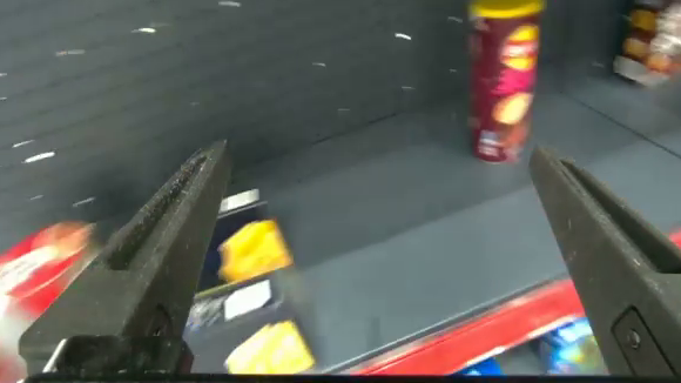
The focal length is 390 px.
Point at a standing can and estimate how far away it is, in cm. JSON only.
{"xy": [508, 72], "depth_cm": 45.3}
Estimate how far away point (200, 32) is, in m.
0.41
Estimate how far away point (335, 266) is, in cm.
45.4
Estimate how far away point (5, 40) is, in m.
0.36
